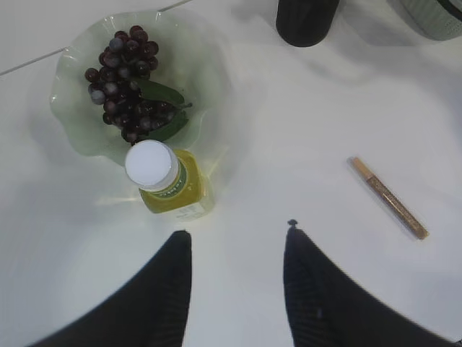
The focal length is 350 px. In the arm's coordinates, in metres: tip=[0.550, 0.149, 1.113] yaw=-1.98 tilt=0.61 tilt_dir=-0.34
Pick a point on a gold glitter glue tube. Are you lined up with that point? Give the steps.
Gold glitter glue tube: at (398, 209)
Where the gripper would land, going straight down: (246, 251)
Error right in the picture ≈ 0.194 m
Error up in the picture ≈ 0.055 m
Picture right, in the arm's axes = (cos(yaw), sin(yaw)) = (cos(-1.98), sin(-1.98)) = (-0.398, -0.917)
Picture up, in the arm's axes = (-sin(yaw), cos(yaw)) = (0.917, -0.398)
Move = error right · picture right + error up · picture up = 0.194 · (-0.398, -0.917) + 0.055 · (0.917, -0.398) = (-0.027, -0.200) m
Target = tip + move = (0.550, 0.149) + (-0.027, -0.200) = (0.523, -0.051) m
Distance to move = √((-0.027)² + (-0.200)²) = 0.202 m
Lined up (within 0.02 m)? 0.202 ≥ 0.02, so no
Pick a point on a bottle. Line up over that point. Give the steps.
Bottle: at (169, 178)
Where the gripper would land, going straight down: (246, 251)
Error right in the picture ≈ -0.062 m
Error up in the picture ≈ 0.057 m
Picture right, in the arm's axes = (cos(yaw), sin(yaw)) = (cos(-1.98), sin(-1.98)) = (-0.398, -0.917)
Picture up, in the arm's axes = (-sin(yaw), cos(yaw)) = (0.917, -0.398)
Move = error right · picture right + error up · picture up = -0.062 · (-0.398, -0.917) + 0.057 · (0.917, -0.398) = (0.077, 0.034) m
Target = tip + move = (0.550, 0.149) + (0.077, 0.034) = (0.627, 0.183) m
Distance to move = √(0.077² + 0.034²) = 0.084 m
Lined up already (within 0.02 m)? 0.084 ≥ 0.02, so no
